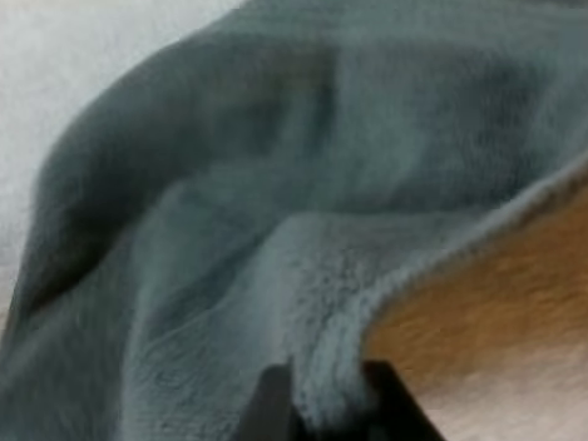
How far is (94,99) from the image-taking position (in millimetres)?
384

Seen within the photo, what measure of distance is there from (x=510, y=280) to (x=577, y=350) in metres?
0.04

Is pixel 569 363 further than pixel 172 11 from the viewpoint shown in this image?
No

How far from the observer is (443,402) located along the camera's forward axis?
301 millimetres

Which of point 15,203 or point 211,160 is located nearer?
point 211,160

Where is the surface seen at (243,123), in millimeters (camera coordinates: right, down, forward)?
(-21, -41, 323)

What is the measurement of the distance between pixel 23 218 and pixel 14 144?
1.57 inches

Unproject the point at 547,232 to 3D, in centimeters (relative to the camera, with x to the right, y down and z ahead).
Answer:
(9.6, 0.5, 29.3)

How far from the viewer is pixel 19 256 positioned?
0.39 metres

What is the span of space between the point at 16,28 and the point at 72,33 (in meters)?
0.04

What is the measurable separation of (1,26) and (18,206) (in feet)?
0.32

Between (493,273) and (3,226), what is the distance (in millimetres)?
249

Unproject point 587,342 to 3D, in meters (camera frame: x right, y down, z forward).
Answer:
(0.108, 0.045, 0.284)

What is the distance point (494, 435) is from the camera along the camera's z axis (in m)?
0.29

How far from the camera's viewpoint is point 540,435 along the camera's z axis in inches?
11.26

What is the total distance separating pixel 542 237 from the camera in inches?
11.57

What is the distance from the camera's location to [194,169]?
33.1 centimetres

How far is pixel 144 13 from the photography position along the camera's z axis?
1.239ft

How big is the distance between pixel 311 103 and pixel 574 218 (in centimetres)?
11.2

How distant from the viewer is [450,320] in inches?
11.98

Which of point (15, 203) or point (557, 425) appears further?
point (15, 203)
